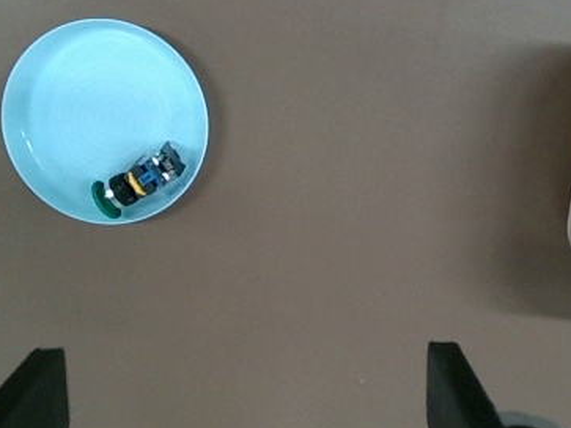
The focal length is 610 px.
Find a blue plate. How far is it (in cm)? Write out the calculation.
Position in the image: (101, 92)
Edge pixels: (30, 46), (179, 195)
Span in the image = √((179 - 30)² + (195 - 46)²) = 211 px
True span ≈ 18.5 cm
Depth = focal length × true span / span in the image = 610 × 18.5 / 211 = 53.5 cm
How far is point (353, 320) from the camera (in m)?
0.581
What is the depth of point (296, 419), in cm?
60.1
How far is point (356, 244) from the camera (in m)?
0.567
